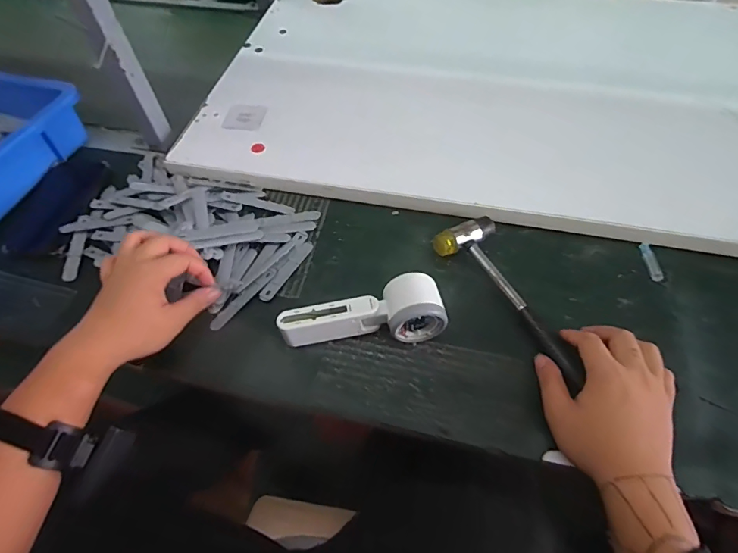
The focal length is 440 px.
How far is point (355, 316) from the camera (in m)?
0.441
